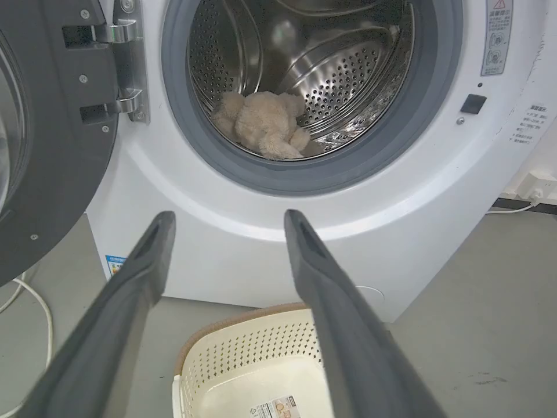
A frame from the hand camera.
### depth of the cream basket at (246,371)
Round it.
21 inches

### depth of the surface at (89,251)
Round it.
27 inches

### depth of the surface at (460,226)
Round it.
19 inches

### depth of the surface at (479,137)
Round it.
16 inches

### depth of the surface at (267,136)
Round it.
20 inches

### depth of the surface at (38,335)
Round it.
19 inches

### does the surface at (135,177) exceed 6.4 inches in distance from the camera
yes

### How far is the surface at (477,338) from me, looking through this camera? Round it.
28 inches

